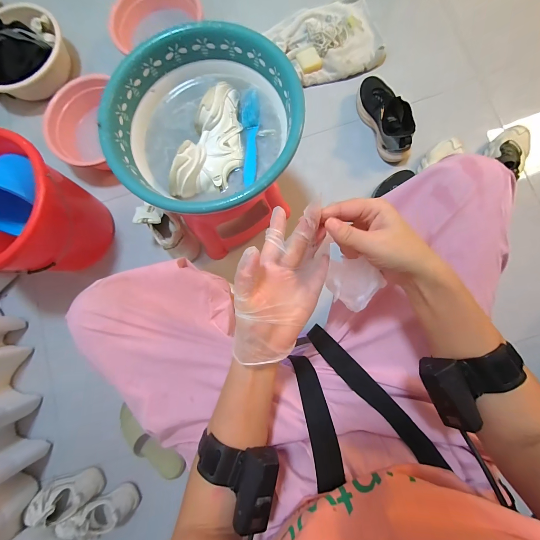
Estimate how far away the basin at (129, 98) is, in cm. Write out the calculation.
Opposite edges: (97, 116), (305, 116)
Physical span parallel to the image plane ≈ 41.0 cm
Apparent span = 305 − 97 = 208 px
Focal length ≈ 260 px
Depth = focal length × physical span ÷ apparent span = 260 × 41.0 ÷ 208 = 51.2 cm
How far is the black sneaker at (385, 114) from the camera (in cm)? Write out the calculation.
Opposite edges: (367, 77), (408, 158)
Physical span parallel to the image plane ≈ 27.7 cm
Apparent span = √((408 − 367)² + (158 − 77)²) = 91 px
Depth = focal length × physical span ÷ apparent span = 260 × 27.7 ÷ 91 = 79.1 cm
